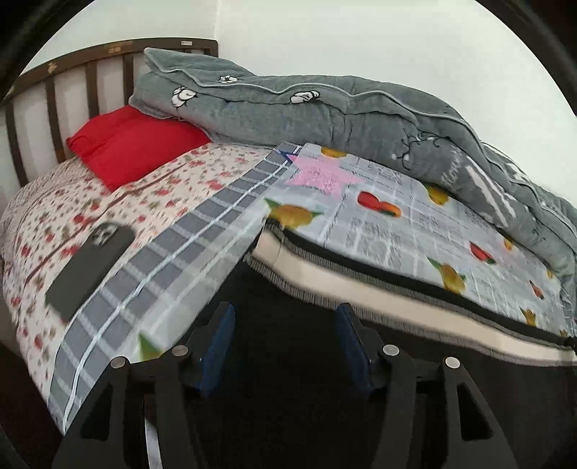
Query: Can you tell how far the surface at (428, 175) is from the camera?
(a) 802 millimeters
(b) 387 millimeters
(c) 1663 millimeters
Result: b
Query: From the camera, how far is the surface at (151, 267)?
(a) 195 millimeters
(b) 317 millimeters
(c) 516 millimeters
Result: a
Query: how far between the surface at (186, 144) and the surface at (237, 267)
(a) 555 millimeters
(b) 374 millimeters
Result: b
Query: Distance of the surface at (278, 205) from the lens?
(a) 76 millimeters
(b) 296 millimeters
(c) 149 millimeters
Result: b
